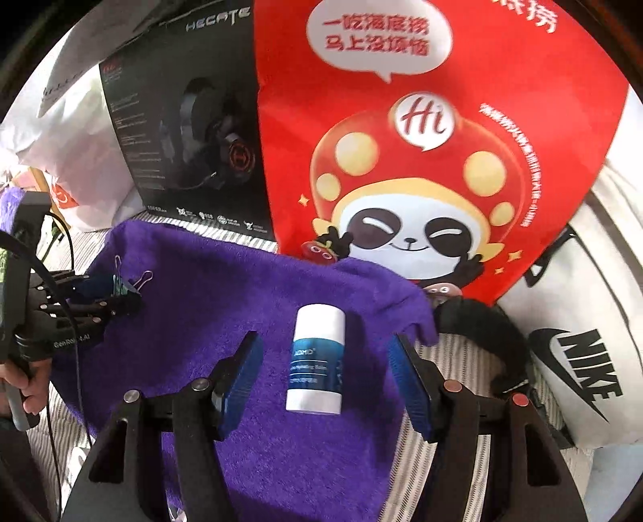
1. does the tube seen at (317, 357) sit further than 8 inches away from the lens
no
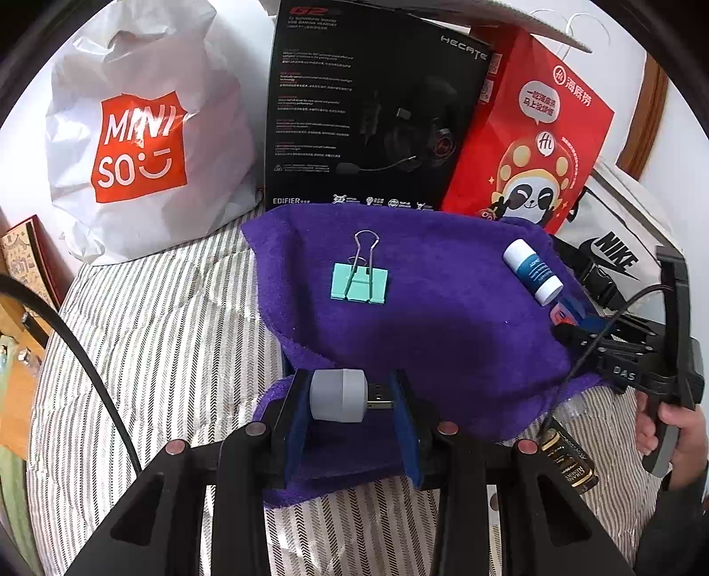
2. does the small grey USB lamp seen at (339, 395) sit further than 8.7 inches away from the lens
no
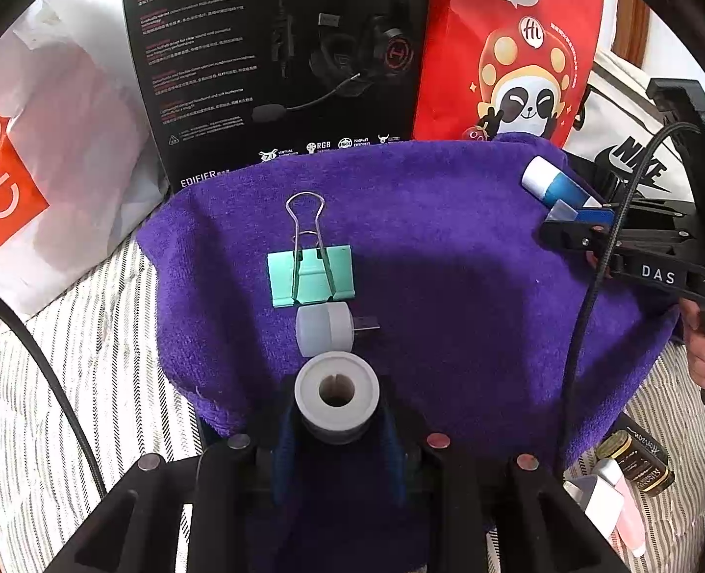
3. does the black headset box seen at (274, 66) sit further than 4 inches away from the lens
yes
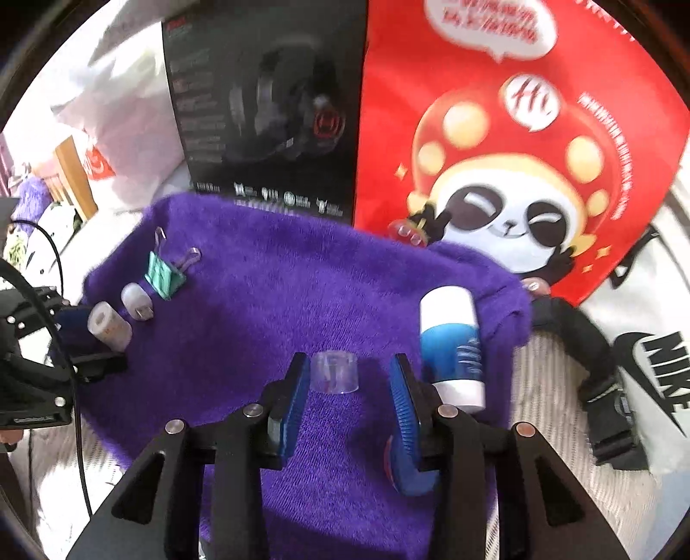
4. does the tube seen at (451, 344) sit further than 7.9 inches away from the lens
no
